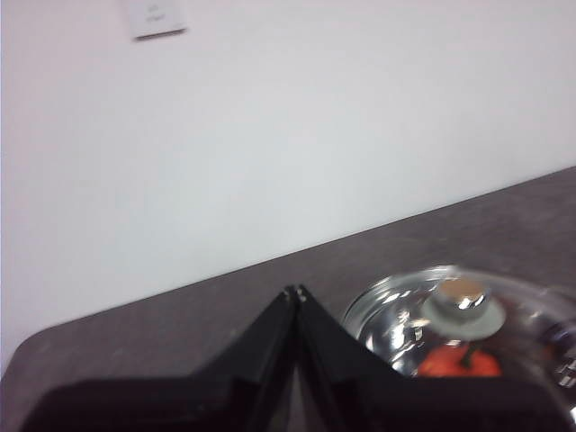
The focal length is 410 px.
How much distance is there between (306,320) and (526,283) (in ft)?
1.369

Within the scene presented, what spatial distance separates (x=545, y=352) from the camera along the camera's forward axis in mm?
428

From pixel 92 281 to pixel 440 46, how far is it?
0.812 metres

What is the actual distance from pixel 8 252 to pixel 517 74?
1064 millimetres

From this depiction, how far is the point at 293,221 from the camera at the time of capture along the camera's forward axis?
86.8cm

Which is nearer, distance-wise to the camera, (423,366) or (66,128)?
(423,366)

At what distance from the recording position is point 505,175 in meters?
1.003

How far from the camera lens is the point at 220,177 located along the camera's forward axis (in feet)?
2.547

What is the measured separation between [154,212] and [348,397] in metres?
0.750

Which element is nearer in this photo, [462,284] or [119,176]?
[462,284]

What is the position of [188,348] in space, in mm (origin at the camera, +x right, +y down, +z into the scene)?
(-169, 211, 653)

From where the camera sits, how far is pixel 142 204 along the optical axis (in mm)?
749

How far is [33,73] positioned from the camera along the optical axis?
2.077 ft

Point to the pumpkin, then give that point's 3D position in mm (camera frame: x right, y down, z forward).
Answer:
(459, 363), at (170, 152, 425)

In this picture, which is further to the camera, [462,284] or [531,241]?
[531,241]

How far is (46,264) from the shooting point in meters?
0.732

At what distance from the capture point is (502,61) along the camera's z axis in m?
0.871

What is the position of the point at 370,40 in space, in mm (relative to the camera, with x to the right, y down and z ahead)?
(142, -330, 771)

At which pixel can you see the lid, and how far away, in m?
(459, 310), 0.361 m
